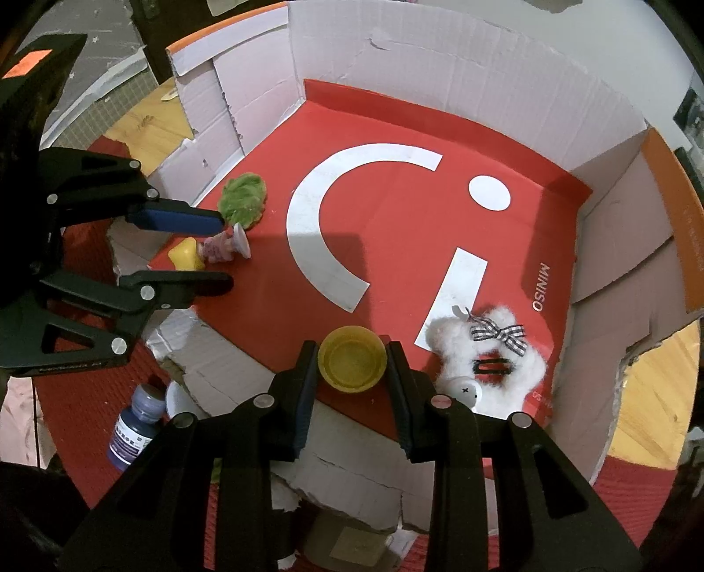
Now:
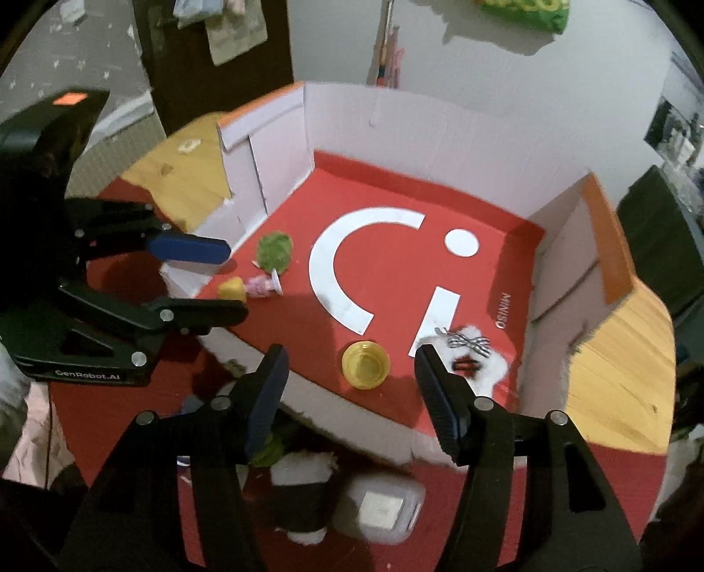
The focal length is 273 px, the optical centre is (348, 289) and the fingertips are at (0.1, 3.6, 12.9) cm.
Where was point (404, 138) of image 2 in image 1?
[413, 59]
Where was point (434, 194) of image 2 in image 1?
[454, 130]
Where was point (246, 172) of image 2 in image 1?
[212, 105]
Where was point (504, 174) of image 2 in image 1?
[544, 110]
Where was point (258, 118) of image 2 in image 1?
[225, 40]
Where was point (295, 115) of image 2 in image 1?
[276, 38]
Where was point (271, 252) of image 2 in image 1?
[235, 199]
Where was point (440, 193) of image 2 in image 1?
[461, 129]
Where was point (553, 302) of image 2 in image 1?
[605, 283]
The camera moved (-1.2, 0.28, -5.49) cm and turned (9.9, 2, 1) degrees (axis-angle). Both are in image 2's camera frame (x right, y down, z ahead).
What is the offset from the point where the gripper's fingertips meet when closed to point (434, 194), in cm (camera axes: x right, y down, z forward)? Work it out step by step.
In image 1: (454, 130)
Lens distortion: too large to triangulate
Estimated depth ≈ 23.8 cm
Right of the camera ≈ 8.1 cm
Down from the camera ≈ -8.9 cm
From the fingertips = (right, down, depth) − fingertips = (8.1, -8.9, 23.8) − (0.1, 3.6, 12.9) = (8.0, -12.5, 10.9) cm
Between the fingers? no
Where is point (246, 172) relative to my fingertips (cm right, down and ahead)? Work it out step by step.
In image 1: (212, 105)
Lens distortion: too large to triangulate
Estimated depth ≈ 20.7 cm
Right of the camera ≈ -8.7 cm
Down from the camera ≈ -9.9 cm
From the fingertips = (right, down, depth) − fingertips = (-8.7, -9.9, 20.7) − (0.1, 3.6, 12.9) = (-8.8, -13.5, 7.8) cm
Between the fingers? no
